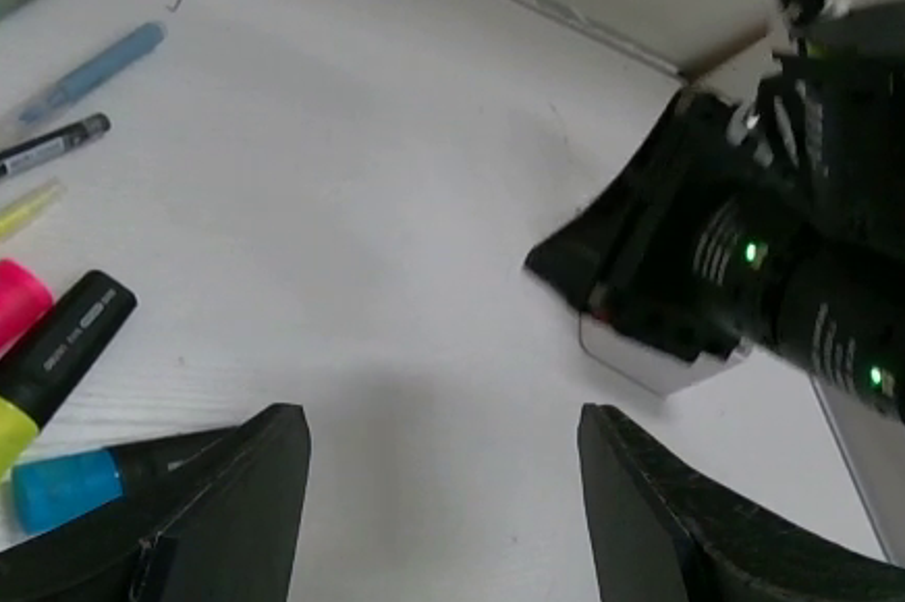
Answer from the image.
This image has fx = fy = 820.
Horizontally, the black pen seen at 44,148 is offset from the gripper to the left.
Along the tool axis, the black pen seen at 44,148 sits beyond the tool tip by 0.197 meters.
